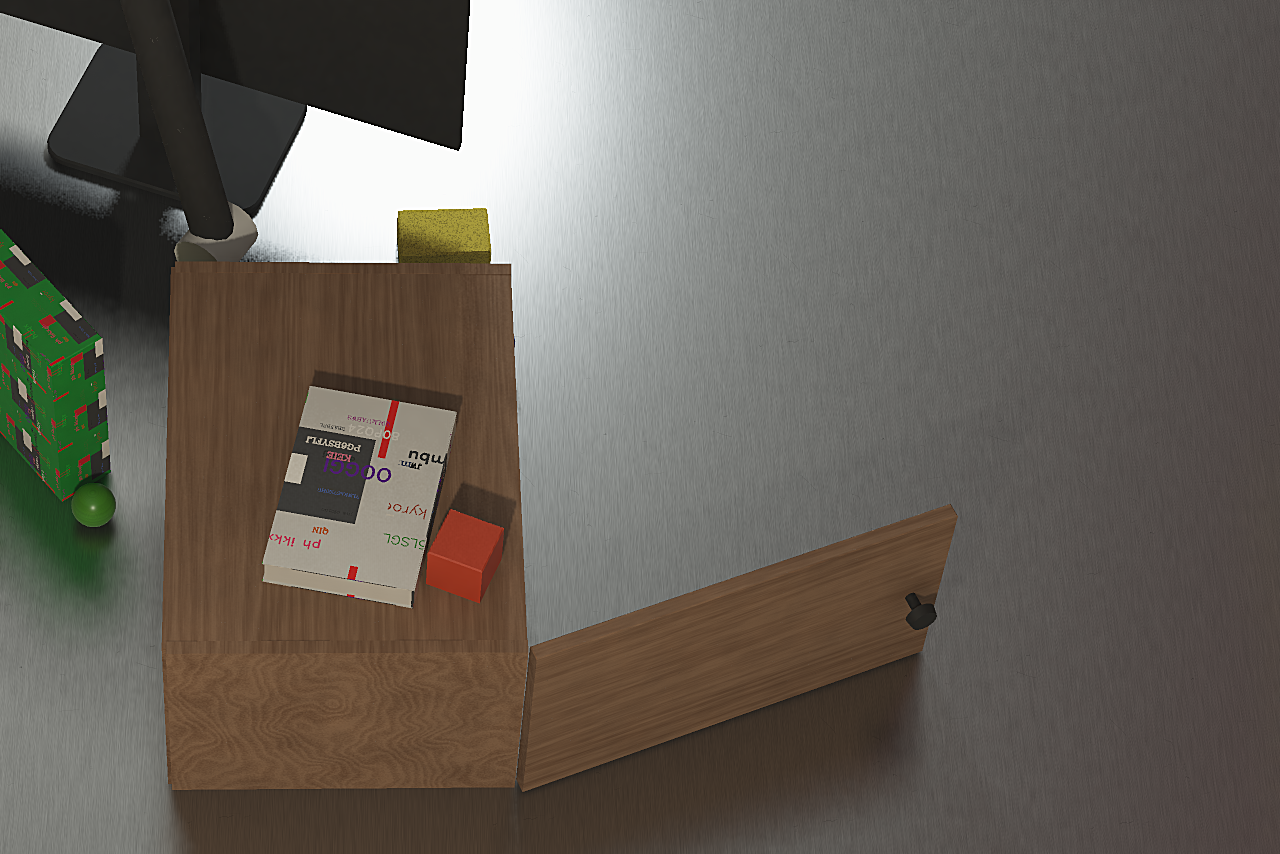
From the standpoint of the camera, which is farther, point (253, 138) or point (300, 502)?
point (253, 138)

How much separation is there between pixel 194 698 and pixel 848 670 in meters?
0.599

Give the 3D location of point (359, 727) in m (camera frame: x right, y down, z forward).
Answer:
(-0.236, 0.253, 3.083)

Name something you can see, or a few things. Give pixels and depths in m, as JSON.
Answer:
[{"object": "sponge", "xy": [443, 236], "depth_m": 3.482}, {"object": "ball", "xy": [93, 504], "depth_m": 3.272}]

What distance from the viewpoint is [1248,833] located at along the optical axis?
3211 millimetres

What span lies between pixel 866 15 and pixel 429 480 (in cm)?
92.1

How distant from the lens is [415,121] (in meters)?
3.453

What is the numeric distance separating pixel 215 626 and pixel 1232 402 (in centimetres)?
105.4

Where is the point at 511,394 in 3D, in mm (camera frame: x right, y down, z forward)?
(-111, -28, 3155)

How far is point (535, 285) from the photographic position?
3504 mm

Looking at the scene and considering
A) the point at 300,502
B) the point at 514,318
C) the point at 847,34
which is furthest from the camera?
the point at 847,34

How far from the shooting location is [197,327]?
3.170 m

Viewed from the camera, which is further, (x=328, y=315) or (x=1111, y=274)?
(x=1111, y=274)

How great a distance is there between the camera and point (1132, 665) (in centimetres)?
330.4

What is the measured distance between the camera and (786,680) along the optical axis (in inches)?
126.85

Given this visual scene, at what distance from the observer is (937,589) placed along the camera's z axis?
320.9cm

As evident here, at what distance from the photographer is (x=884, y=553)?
10.217ft

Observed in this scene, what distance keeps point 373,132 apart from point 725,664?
748 millimetres
